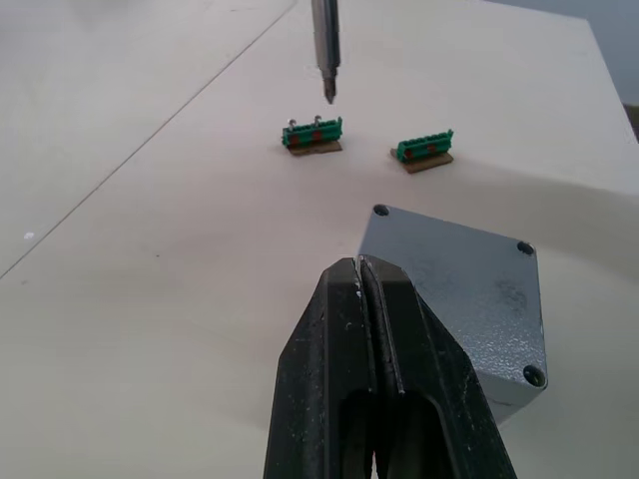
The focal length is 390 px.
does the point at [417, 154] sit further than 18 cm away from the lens yes
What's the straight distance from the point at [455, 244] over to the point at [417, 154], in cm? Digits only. 15.4
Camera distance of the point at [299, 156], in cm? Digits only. 30.8
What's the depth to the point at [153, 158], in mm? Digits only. 299
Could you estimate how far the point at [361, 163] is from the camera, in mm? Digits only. 305
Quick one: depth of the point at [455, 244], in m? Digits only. 0.157
